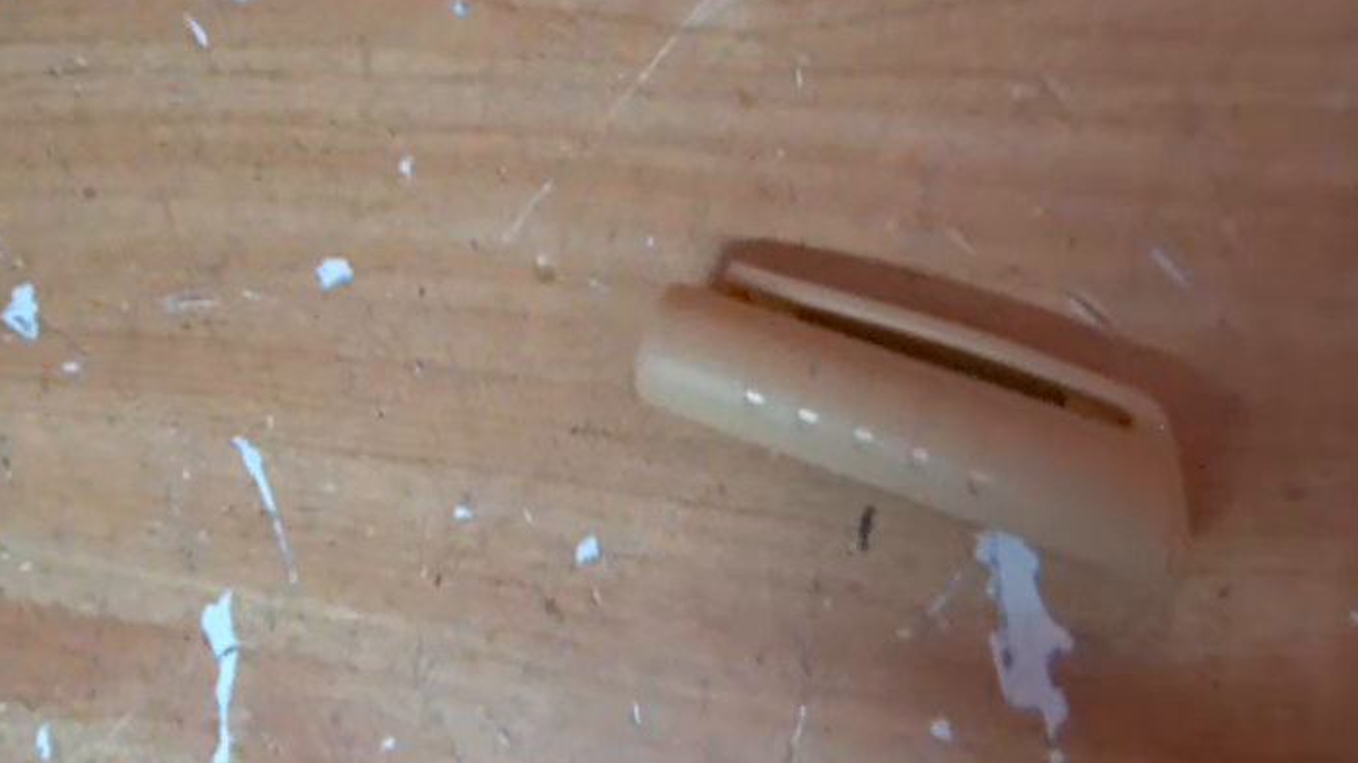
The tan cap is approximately 0.019 metres in width.
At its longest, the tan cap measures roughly 0.060 metres.
